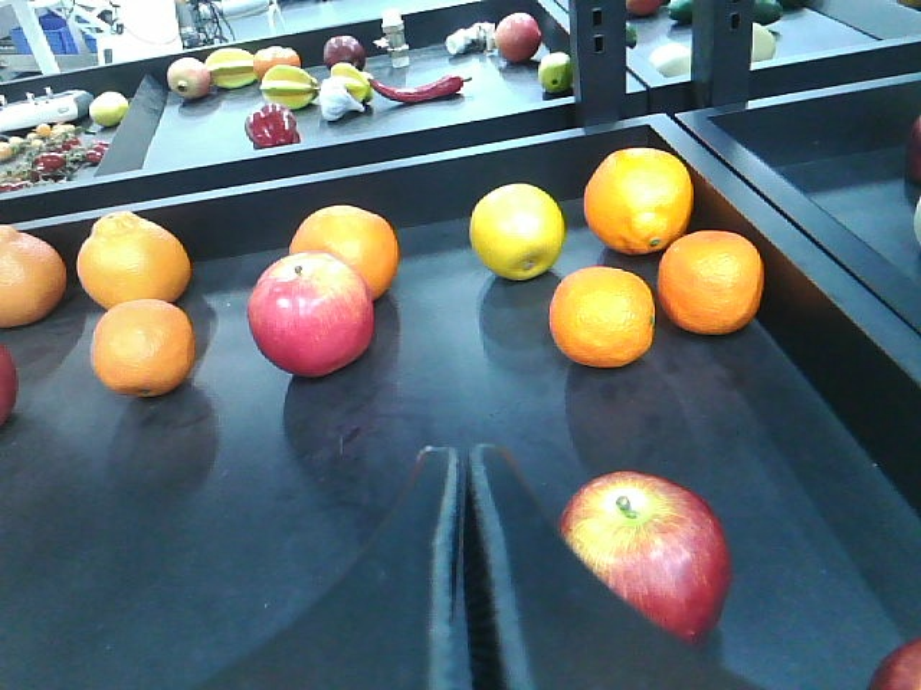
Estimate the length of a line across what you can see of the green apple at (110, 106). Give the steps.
Actual size ≈ 7.0 cm
Edge pixels: (95, 122), (122, 95)
Size in pixels = √((122 - 95)² + (122 - 95)²) = 38 px
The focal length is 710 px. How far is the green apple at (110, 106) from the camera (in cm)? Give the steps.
Distance from the camera = focal length · actual size / size in pixels = 710 · 7.0 / 38 = 130.8 cm
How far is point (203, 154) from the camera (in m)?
1.095
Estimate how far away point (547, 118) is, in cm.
84.6
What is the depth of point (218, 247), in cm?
78.3
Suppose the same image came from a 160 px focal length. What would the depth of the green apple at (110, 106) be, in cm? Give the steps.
Distance from the camera = focal length · actual size / size in pixels = 160 · 7.0 / 38 = 29.5 cm
